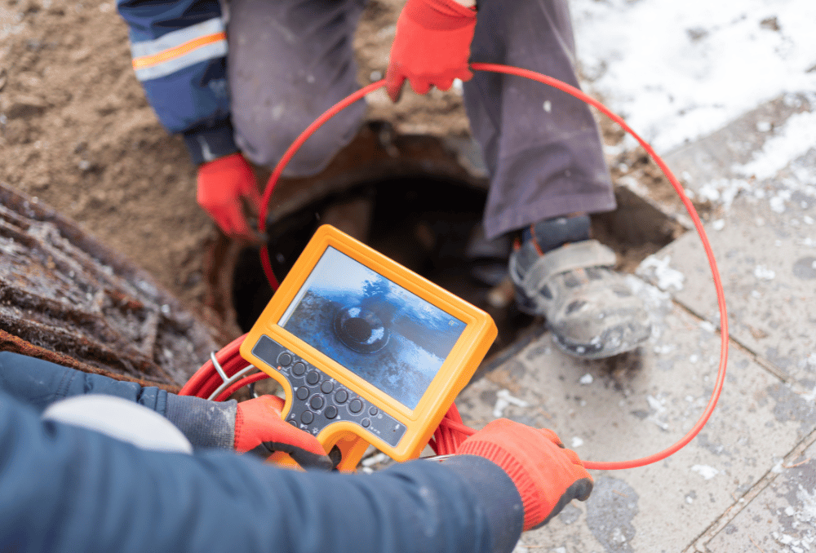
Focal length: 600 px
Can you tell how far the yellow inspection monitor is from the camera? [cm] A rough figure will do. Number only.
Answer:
72
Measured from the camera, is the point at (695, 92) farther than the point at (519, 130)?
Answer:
yes
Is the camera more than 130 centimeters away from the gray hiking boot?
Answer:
no
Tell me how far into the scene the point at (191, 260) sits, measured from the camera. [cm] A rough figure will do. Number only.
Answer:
120
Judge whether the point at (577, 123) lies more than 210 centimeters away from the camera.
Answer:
no
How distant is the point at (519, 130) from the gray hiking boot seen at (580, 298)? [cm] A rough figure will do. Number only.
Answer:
27
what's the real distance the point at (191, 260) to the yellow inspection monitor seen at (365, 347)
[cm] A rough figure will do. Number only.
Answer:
63
